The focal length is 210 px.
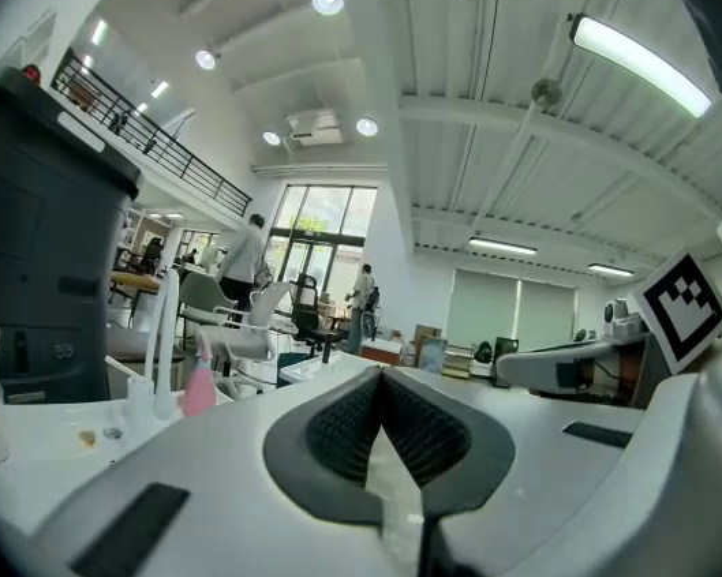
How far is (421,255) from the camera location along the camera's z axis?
15.886ft

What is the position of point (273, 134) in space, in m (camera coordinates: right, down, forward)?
(-2.522, -4.225, 4.654)

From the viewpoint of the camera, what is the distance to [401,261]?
16.161 feet

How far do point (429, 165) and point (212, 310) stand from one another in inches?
103.02

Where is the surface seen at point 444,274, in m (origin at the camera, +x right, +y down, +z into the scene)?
(1.992, -0.312, 4.689)

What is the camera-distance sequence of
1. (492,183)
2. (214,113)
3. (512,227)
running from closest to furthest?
(492,183) < (512,227) < (214,113)

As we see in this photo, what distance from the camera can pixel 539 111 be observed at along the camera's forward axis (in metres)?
0.94

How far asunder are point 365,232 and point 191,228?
17.869ft

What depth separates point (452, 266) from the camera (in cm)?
466.5

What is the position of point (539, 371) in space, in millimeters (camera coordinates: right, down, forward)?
(140, 70, 126)

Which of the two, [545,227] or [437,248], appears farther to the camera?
[437,248]

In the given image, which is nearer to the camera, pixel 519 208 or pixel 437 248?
pixel 519 208

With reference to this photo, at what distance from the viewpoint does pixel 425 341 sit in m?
4.15

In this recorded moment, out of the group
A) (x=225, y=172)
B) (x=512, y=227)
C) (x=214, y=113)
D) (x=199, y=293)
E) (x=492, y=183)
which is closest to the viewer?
(x=199, y=293)

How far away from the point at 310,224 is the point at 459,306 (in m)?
4.77

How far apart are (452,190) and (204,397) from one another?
3000 millimetres

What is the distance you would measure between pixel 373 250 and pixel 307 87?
4.48 meters

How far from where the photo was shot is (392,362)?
2111 millimetres

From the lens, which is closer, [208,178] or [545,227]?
[545,227]

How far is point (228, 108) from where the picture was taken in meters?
3.98

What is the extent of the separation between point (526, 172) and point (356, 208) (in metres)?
4.69

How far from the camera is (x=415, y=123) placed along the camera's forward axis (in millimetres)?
1540

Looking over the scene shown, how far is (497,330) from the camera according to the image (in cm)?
436.0
